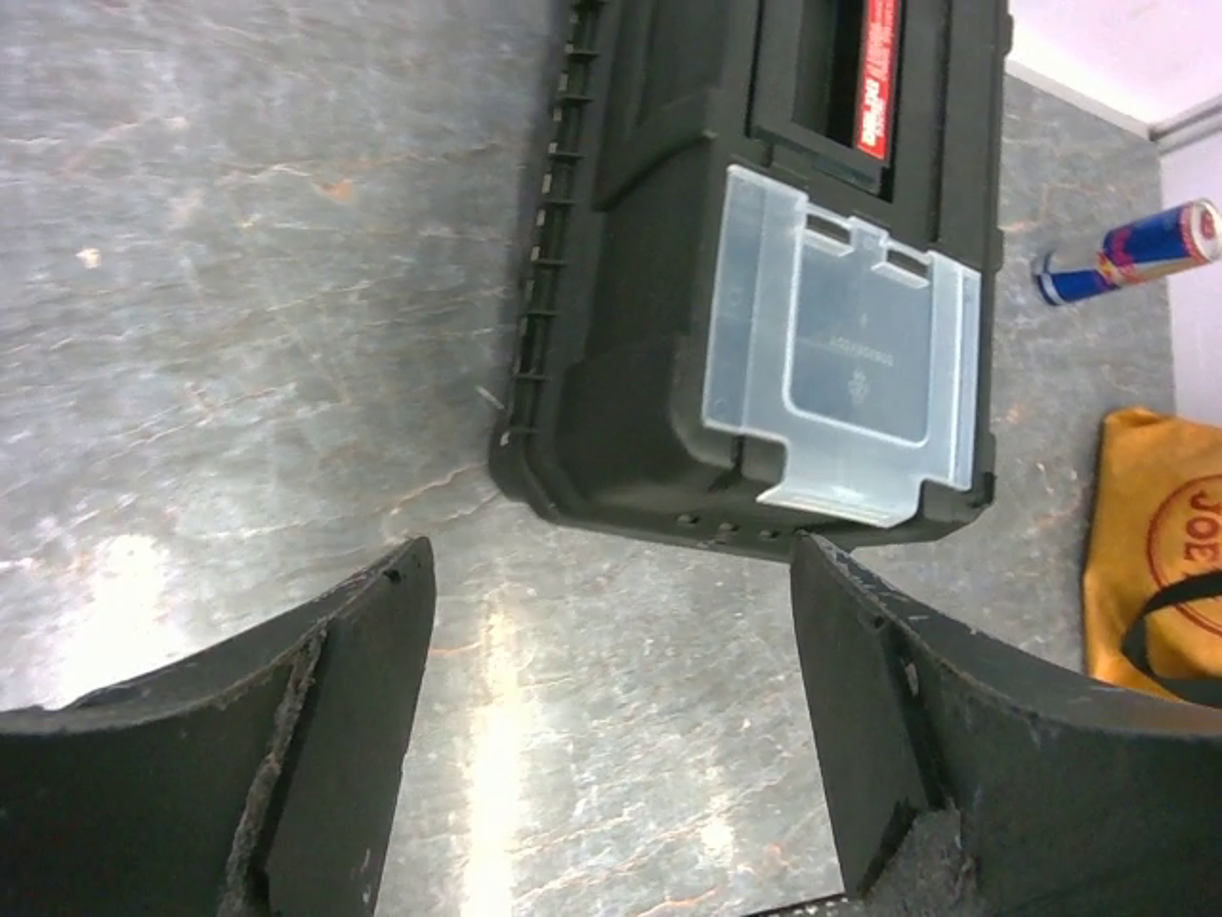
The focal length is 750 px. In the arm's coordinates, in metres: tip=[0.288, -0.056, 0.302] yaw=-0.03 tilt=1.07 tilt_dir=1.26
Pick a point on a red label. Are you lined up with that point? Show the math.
Red label: at (875, 94)
Where the gripper would land if it went straight down: (379, 564)
Offset right in the picture ≈ 0.166 m
Offset up in the picture ≈ 0.200 m
Picture right, in the arm's axes = (cos(yaw), sin(yaw)) = (cos(-0.03), sin(-0.03)) = (1.000, -0.030)
Picture up, in the arm's axes = (-sin(yaw), cos(yaw)) = (0.030, 1.000)
Move = offset right × picture right + offset up × picture up = 0.166 × (1.000, -0.030) + 0.200 × (0.030, 1.000) = (0.172, 0.195) m
New position = tip + move = (0.288, -0.056) + (0.172, 0.195) = (0.460, 0.139) m
Distance to move = √(0.172² + 0.195²) = 0.260 m
Lined up (within 0.02 m)? 0.260 ≥ 0.02, so no
